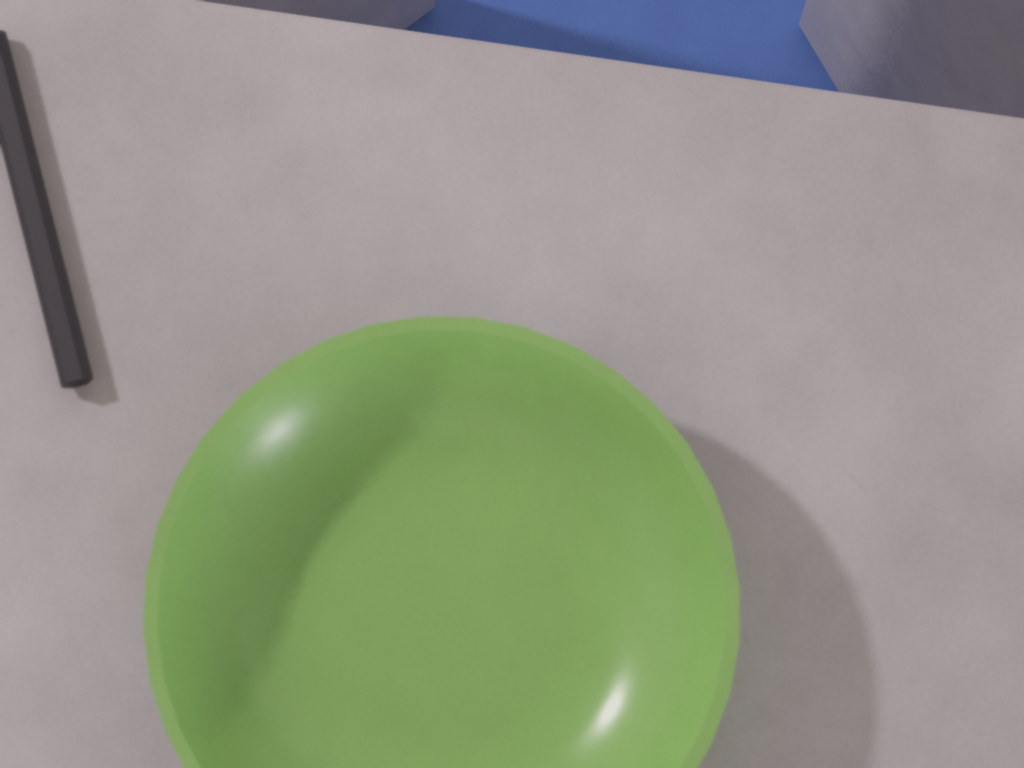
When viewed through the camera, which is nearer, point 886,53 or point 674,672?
point 674,672

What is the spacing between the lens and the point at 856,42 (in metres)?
0.995

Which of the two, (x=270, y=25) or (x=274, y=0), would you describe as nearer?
(x=270, y=25)

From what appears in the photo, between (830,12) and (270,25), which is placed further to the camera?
(830,12)

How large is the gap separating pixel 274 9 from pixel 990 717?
20.84 inches

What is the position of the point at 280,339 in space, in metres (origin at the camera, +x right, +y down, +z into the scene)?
(-0.051, -0.010, 0.519)

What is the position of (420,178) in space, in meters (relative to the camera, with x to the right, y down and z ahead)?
(-0.021, -0.046, 0.524)

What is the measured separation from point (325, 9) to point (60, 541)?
505mm

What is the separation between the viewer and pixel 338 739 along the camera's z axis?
50.1 cm

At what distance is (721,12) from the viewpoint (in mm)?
1076

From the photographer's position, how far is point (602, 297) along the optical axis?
0.519 m

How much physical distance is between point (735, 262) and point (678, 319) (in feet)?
0.059

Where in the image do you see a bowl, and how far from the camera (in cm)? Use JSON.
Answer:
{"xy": [442, 565], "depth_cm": 50.7}

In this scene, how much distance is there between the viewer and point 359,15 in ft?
3.334

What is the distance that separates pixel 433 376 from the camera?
1.649 ft

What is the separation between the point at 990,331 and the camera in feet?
1.692

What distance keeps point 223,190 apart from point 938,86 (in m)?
0.461

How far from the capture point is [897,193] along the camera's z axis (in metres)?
0.521
